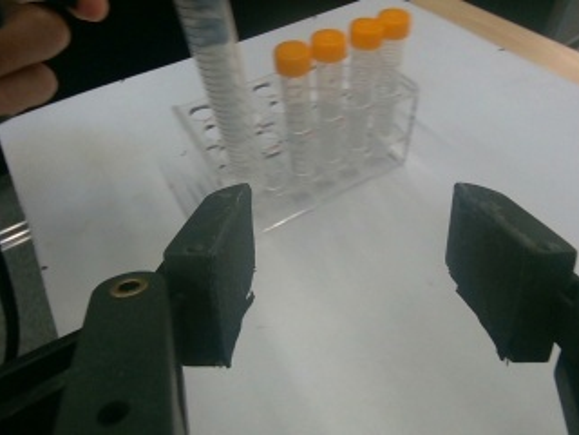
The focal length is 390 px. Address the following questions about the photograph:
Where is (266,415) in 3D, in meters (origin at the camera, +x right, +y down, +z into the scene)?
(-0.012, 0.106, 0.211)

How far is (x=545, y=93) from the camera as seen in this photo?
36.8 centimetres

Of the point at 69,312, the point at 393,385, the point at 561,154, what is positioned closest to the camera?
the point at 393,385

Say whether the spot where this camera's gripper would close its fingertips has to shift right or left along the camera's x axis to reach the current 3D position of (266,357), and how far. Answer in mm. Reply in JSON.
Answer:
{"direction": "left", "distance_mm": 31}

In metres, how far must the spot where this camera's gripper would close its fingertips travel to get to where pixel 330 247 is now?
0.17

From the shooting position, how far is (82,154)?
0.36 m

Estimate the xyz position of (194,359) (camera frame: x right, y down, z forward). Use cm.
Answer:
(-1.9, 2.8, 8.0)

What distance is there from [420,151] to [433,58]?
0.515ft

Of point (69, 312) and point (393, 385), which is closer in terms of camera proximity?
point (393, 385)

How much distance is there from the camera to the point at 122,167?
1.138 feet

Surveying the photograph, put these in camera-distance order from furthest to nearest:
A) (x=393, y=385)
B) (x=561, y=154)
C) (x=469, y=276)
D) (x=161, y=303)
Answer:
1. (x=561, y=154)
2. (x=393, y=385)
3. (x=469, y=276)
4. (x=161, y=303)

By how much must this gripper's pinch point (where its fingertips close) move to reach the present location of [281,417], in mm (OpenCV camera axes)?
(-23, 100, 98)

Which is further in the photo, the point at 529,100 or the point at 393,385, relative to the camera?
the point at 529,100

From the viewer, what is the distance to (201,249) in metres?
0.07

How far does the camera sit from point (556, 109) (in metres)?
0.35

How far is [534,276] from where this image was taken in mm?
70

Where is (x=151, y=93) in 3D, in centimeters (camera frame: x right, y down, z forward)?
(-14.1, -12.7, 41.6)

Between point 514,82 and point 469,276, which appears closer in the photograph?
point 469,276

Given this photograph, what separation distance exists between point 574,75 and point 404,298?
369mm

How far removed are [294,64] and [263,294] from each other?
141 millimetres

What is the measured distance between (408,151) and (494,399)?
0.20 meters

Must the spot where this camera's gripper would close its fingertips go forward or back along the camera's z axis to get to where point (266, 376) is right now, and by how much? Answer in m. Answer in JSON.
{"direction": "forward", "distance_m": 0.113}

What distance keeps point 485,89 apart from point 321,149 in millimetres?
220

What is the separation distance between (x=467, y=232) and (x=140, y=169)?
0.30 m

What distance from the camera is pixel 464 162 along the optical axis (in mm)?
317

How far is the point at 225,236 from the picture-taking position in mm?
82

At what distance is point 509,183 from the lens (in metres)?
0.30
